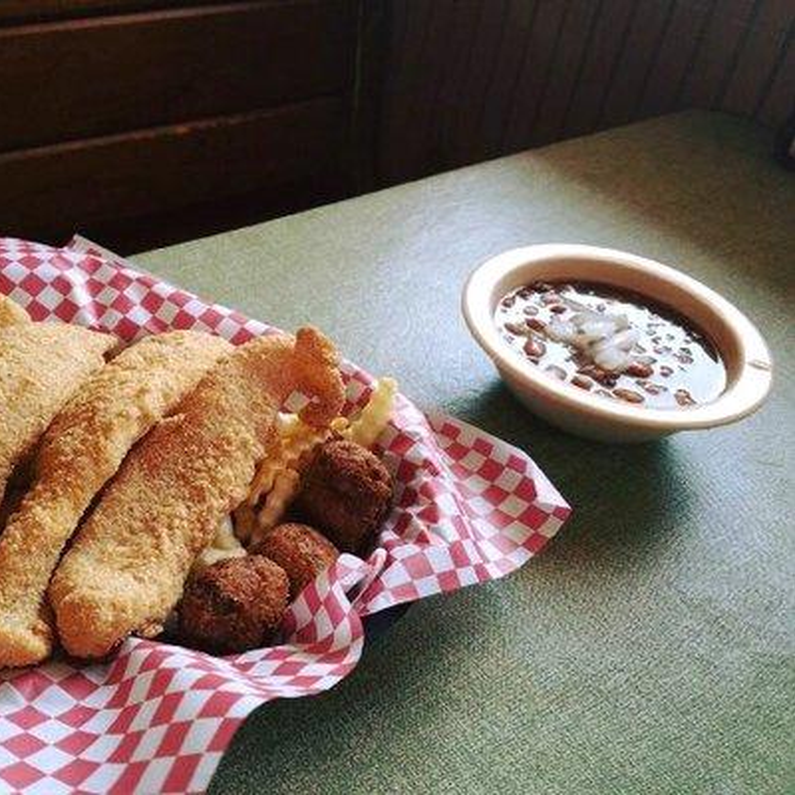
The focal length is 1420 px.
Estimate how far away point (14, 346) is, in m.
0.495
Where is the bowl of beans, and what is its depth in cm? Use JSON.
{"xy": [615, 340], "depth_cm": 56.1}
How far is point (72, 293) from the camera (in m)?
0.576
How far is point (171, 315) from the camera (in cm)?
56.7
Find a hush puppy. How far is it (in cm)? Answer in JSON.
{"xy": [344, 493], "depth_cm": 47.7}
